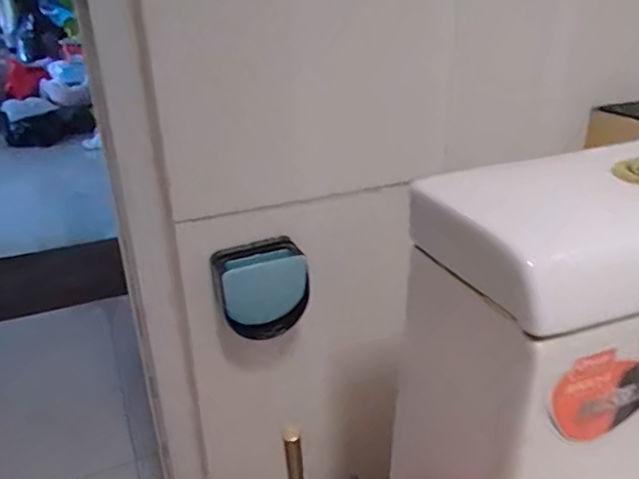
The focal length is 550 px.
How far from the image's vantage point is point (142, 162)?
511mm

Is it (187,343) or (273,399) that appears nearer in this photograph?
(187,343)

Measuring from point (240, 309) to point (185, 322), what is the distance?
7.7 centimetres

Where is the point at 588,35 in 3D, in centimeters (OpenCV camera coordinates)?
(30.4, -23.0, 62.2)

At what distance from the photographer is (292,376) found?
2.074 feet

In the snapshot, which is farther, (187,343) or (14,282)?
(14,282)

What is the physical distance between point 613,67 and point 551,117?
0.09m

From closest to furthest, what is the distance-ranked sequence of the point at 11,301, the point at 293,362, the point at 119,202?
the point at 119,202
the point at 293,362
the point at 11,301

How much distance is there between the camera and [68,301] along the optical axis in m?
1.46

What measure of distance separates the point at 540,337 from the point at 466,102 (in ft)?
1.21

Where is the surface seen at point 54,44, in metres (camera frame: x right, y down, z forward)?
(-0.983, -0.723, 2.044)

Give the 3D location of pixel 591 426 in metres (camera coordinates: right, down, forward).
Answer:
(0.165, 0.114, 0.335)

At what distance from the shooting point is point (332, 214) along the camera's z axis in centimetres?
56.6

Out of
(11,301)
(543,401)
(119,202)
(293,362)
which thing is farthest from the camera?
(11,301)

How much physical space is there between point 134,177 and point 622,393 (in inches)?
17.03

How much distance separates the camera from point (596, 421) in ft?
1.09

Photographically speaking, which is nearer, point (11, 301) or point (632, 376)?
point (632, 376)

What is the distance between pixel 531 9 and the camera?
1.923 ft

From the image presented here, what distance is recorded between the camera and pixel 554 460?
545mm

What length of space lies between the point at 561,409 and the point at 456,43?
38.4cm

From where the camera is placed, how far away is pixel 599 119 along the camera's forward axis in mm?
645

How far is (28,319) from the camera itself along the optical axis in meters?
1.43

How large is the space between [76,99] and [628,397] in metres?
2.23
